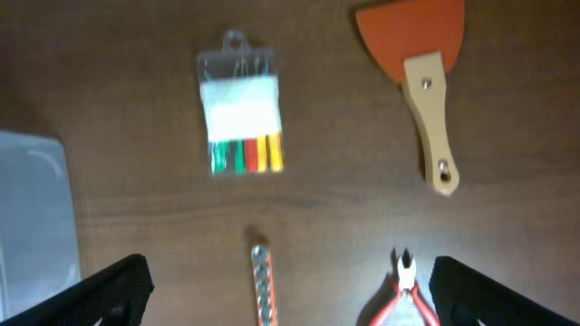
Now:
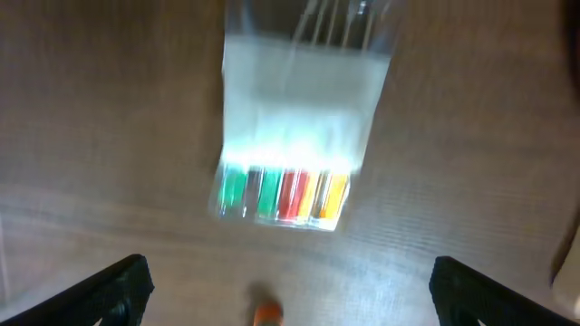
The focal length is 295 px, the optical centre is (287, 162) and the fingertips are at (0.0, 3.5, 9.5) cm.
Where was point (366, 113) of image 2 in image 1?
[274, 101]
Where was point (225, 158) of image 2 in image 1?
[210, 141]
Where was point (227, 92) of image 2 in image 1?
[206, 110]
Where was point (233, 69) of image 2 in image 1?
[206, 97]
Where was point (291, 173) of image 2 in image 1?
[246, 140]
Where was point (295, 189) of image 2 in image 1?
[252, 149]
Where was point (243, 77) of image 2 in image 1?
[211, 99]
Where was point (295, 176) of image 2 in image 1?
[249, 141]
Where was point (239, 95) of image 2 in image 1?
[211, 108]
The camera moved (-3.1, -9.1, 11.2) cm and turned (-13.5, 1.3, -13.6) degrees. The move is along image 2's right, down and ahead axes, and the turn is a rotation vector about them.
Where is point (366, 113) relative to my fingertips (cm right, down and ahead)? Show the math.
In image 1: (274, 101)
Lens distortion: small
Corrected for the turn = (274, 101) rotated by (13.5, -1.3, 13.6) degrees = (291, 22)
Shift in y = 22 - 113 = -91 px
Pixels from centre = 22 - 162 = -140 px
Depth = (focal length * move down - pixels from centre * move ahead) / shift = (295 * (-9.1) - (-140) * 11.2) / (-91) = (-2684.5 - (-1568)) / (-91) = -1116.5 / (-91) = 12.3 cm
Right of the camera = (x - centre x) * depth / focal length = (366 - 287) * 12.3 / 295 = 3.3 cm
Down from the camera = (y - centre y) * depth / focal length = (113 - 162) * 12.3 / 295 = -2.0 cm
Offset = (right, down, depth) - fingertips = (3.3, -2.0, 12.3) - (0.0, 3.5, 9.5) = (3.3, -5.5, 2.8) cm
Between the fingers? no
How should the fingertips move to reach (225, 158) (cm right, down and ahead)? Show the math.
In image 1: (210, 141)
Lens distortion: small
Corrected for the turn = (210, 141) rotated by (13.5, -1.3, 13.6) degrees = (215, 49)
Shift in y = 49 - 158 = -109 px
Pixels from centre = 49 - 162 = -113 px
Depth = (focal length * move down - pixels from centre * move ahead) / shift = (295 * (-9.1) - (-113) * 11.2) / (-109) = (-2684.5 - (-1265.6)) / (-109) = -1418.9 / (-109) = 13.0 cm
Right of the camera = (x - centre x) * depth / focal length = (225 - 287) * 13.0 / 295 = -2.7 cm
Down from the camera = (y - centre y) * depth / focal length = (158 - 162) * 13.0 / 295 = -0.2 cm
Offset = (right, down, depth) - fingertips = (-2.7, -0.2, 13.0) - (0.0, 3.5, 9.5) = (-2.7, -3.7, 3.5) cm
Between the fingers? no
